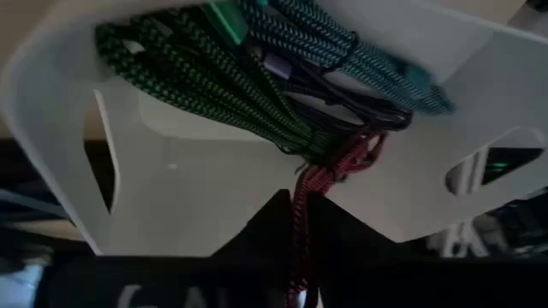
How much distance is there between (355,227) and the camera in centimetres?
7.3

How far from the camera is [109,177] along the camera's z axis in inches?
6.36

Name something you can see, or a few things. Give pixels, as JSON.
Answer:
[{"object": "tray", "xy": [172, 172]}, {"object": "teal cable", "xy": [360, 60]}, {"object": "green cable", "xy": [198, 78]}, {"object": "maroon cable", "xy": [330, 172]}]

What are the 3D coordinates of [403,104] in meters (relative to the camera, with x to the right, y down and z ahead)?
(0.072, -0.029, 0.155)

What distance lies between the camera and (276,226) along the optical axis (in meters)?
0.07

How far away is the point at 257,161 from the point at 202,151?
3.3 centimetres

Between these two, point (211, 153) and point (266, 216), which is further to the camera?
point (211, 153)

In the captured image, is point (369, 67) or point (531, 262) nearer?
point (531, 262)

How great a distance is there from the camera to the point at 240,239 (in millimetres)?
66

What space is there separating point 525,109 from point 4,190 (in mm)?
267

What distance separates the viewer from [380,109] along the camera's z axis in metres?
0.15

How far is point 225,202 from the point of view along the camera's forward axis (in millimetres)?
151

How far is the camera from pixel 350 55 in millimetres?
122

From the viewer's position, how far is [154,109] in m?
0.14

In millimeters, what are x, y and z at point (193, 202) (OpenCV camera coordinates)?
(-44, 24, 148)

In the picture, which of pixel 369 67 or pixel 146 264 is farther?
pixel 369 67

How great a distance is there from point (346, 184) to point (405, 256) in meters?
0.12
